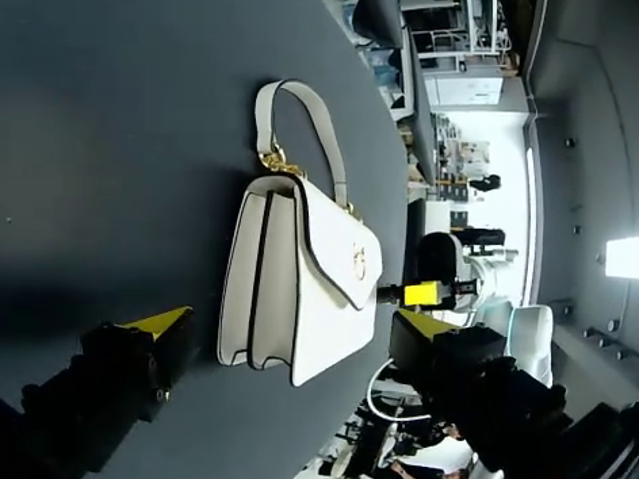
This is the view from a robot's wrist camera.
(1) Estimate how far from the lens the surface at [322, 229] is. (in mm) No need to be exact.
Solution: 186 millimeters.
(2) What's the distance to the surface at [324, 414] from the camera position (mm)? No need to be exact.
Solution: 391 millimeters.
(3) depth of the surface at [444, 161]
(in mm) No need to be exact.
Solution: 5046 millimeters.
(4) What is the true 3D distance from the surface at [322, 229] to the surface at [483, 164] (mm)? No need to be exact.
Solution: 5798 millimeters.
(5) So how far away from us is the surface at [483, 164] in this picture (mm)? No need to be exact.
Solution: 4795 millimeters.
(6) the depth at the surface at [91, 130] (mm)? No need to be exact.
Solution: 93 millimeters.
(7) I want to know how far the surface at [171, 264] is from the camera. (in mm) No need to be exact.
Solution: 146 millimeters.
